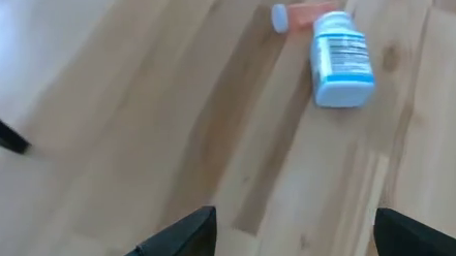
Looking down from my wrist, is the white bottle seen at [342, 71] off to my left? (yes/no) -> No
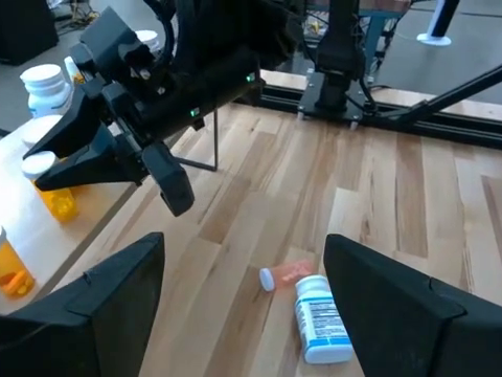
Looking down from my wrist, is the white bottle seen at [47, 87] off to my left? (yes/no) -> Yes
